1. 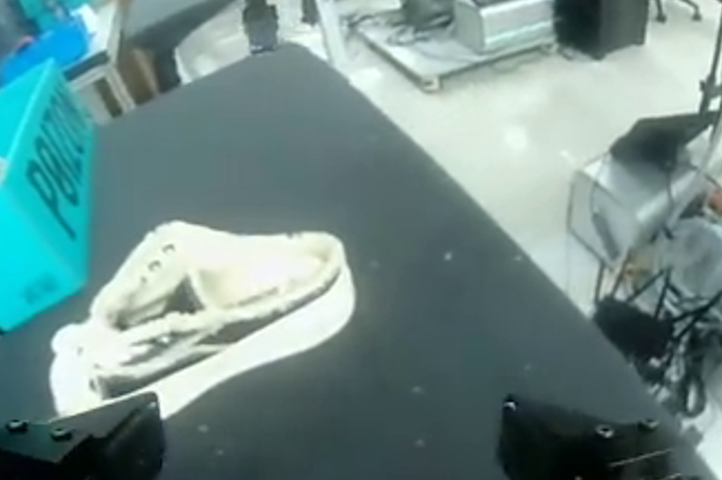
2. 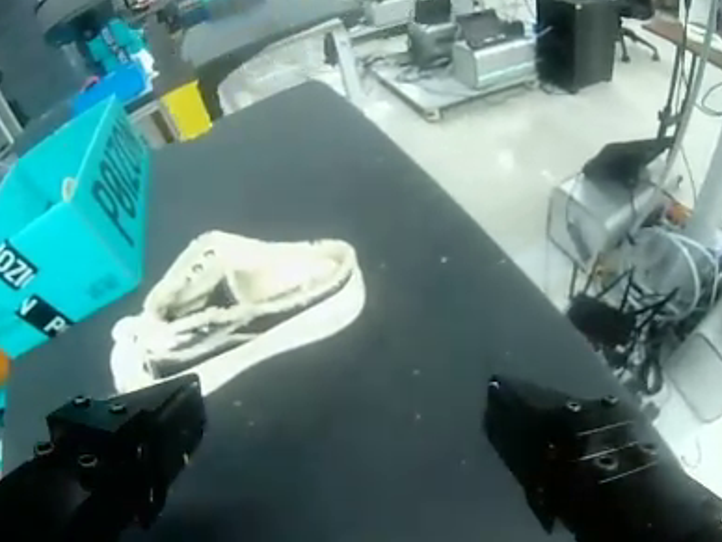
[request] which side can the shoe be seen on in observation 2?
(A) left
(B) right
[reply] A
